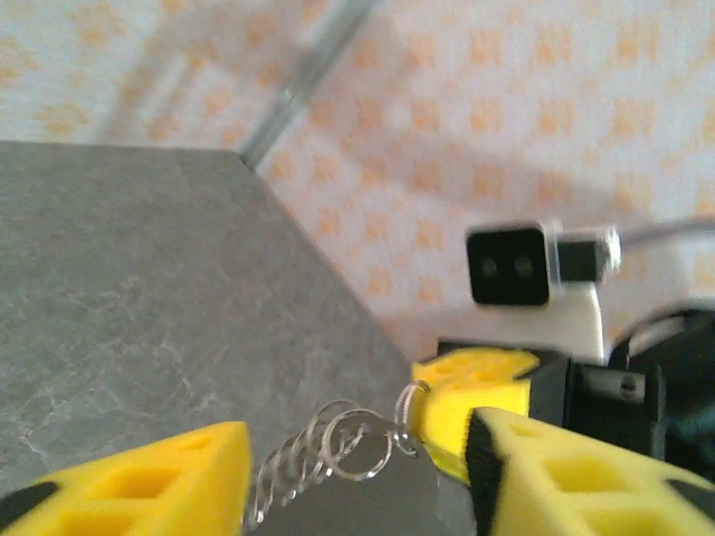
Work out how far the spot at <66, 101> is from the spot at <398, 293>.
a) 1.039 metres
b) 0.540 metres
b
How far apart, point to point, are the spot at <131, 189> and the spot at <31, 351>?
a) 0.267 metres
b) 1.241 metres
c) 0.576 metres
a
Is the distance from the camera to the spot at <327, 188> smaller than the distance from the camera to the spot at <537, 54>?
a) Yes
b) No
b
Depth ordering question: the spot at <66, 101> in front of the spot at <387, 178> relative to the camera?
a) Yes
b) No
a
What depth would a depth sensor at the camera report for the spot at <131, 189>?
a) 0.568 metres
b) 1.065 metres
a
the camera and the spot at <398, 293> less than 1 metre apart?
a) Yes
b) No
a
